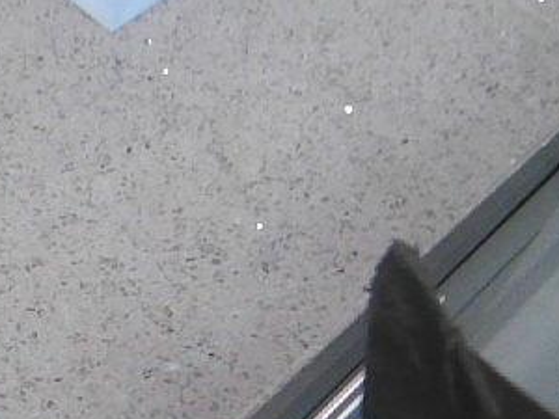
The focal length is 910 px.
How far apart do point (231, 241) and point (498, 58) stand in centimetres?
15.6

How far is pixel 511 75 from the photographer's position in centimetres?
41.5

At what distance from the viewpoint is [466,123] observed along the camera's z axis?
39.8cm

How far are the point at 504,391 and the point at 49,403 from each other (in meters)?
0.24

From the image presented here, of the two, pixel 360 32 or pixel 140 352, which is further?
pixel 360 32

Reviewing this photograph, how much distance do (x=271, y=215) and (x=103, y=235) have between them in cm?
6.6

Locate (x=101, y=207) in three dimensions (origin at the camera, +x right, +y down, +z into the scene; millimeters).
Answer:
(-70, -1, 354)

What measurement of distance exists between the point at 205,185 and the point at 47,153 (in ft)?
0.22

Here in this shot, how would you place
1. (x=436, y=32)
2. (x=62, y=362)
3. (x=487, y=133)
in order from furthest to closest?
(x=436, y=32) → (x=487, y=133) → (x=62, y=362)

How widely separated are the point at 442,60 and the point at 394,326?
1.045ft

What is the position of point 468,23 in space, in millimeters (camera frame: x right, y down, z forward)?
(87, -86, 430)

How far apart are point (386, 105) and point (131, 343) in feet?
0.50

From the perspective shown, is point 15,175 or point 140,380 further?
point 15,175

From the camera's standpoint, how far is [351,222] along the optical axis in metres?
0.36

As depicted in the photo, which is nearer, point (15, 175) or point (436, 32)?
point (15, 175)

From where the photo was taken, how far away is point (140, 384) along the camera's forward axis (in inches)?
12.57

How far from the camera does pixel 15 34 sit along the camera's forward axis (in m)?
0.39

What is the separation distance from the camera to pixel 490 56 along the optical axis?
420mm

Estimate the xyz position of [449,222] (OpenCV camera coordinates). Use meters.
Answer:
(0.067, 0.005, 0.370)

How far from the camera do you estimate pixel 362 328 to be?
36.1 cm

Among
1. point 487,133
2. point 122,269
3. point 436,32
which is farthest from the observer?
point 436,32

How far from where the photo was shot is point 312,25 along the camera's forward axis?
0.42 metres

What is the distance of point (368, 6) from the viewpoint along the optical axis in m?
0.43
